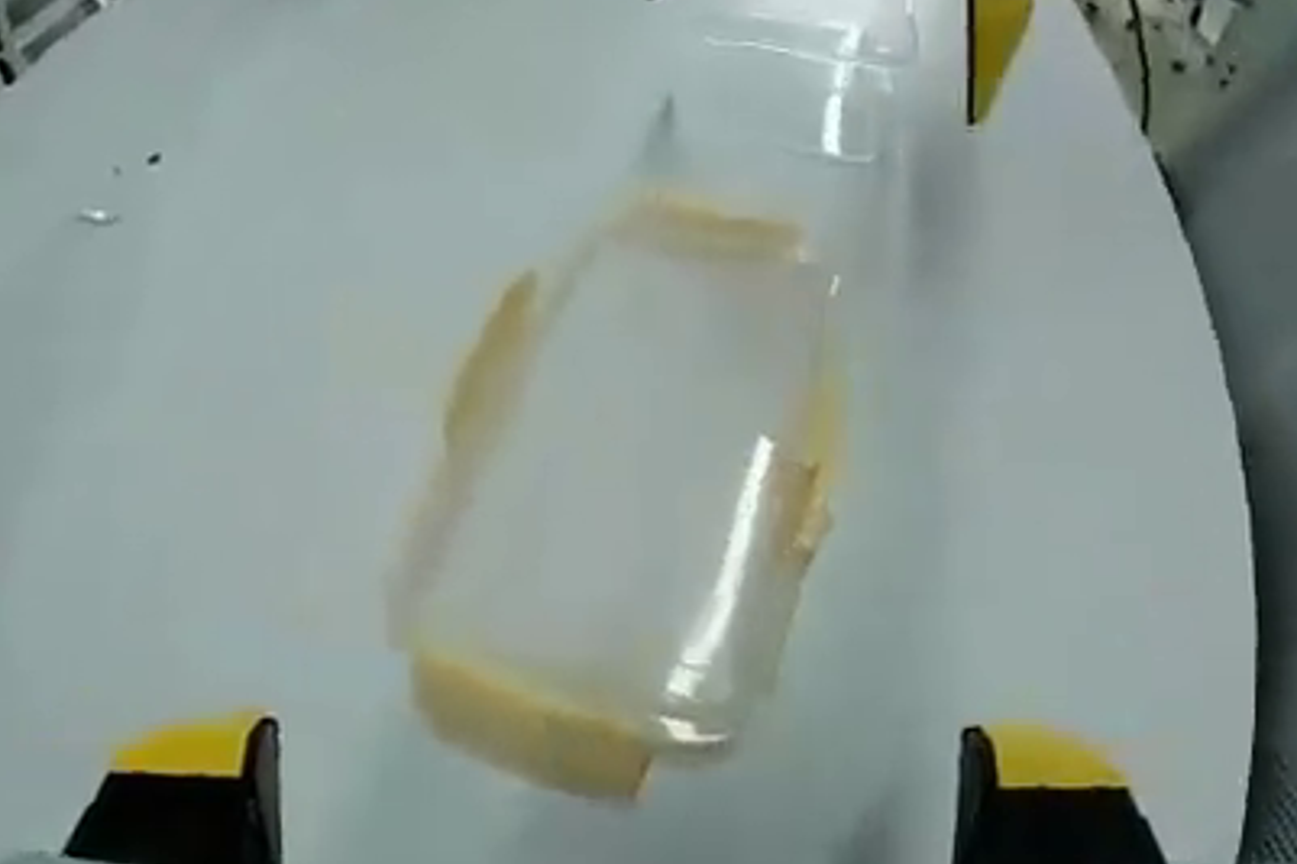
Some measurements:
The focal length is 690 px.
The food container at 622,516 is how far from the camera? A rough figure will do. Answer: Depth: 20 cm.
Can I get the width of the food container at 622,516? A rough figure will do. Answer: I'd estimate 12 cm.
